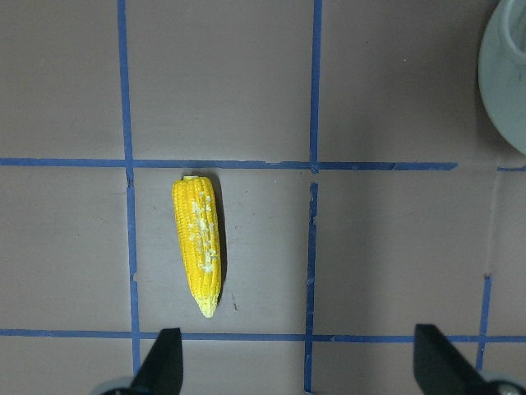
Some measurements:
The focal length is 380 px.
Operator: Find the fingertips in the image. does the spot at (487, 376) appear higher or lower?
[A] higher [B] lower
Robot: [B] lower
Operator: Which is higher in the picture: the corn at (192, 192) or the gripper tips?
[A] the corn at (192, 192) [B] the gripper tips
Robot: [A] the corn at (192, 192)
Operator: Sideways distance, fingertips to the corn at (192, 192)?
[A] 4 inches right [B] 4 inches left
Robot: [B] 4 inches left
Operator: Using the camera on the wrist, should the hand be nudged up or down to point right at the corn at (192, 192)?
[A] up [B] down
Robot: [A] up
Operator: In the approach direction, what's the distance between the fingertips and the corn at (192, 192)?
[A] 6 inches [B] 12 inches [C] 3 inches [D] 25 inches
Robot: [B] 12 inches
